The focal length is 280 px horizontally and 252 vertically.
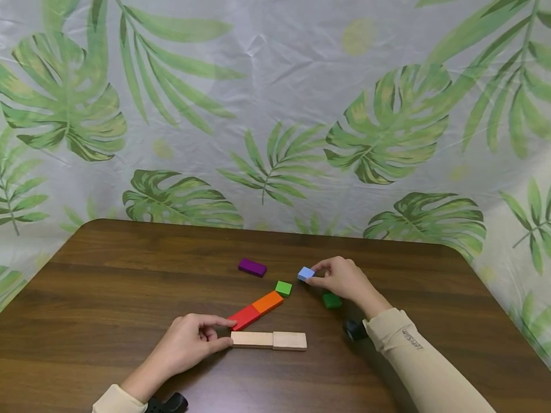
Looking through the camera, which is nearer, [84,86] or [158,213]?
[84,86]

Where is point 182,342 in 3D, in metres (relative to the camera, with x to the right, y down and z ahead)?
(-0.139, 0.225, 0.406)

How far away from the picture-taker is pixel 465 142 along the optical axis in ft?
1.81

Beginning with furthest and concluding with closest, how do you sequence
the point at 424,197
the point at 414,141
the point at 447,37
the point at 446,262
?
1. the point at 446,262
2. the point at 424,197
3. the point at 414,141
4. the point at 447,37

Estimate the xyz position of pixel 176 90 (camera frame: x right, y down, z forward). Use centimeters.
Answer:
(-17.5, -22.9, 48.7)

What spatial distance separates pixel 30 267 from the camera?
1.734ft

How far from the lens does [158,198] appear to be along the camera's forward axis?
2.186 feet

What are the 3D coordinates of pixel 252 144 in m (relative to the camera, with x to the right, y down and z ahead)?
(-0.046, -0.138, 0.550)

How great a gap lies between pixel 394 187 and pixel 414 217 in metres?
0.12

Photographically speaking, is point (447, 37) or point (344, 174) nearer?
point (447, 37)

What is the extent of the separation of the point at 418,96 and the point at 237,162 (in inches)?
14.16

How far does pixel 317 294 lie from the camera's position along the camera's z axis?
1.971 feet

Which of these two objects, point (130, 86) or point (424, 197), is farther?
point (424, 197)

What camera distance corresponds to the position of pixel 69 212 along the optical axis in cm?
64.0

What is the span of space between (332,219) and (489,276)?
15.06 inches

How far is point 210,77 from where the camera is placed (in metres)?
0.47

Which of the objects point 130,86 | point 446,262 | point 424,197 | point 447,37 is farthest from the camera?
point 446,262

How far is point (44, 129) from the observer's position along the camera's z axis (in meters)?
0.52

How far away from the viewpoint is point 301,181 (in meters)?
0.62

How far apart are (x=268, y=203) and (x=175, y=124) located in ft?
0.93

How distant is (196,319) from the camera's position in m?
0.44

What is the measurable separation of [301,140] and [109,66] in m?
0.37

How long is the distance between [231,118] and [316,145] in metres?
0.17
